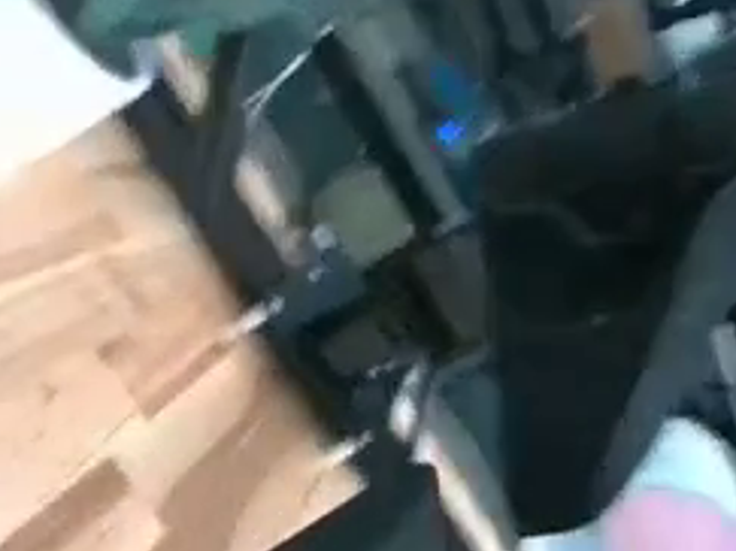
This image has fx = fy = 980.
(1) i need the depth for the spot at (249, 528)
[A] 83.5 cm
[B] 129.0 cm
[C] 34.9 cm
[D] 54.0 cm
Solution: [D]
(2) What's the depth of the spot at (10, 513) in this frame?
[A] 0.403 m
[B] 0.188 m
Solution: [A]
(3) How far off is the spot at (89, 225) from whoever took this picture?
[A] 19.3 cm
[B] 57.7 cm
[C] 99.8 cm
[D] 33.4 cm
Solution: [B]
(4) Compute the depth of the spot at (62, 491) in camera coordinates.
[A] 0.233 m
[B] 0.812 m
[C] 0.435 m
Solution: [C]
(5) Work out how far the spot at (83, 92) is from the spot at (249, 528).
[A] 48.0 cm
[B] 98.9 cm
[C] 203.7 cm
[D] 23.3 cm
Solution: [D]
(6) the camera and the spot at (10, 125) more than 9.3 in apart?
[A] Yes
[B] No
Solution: [A]
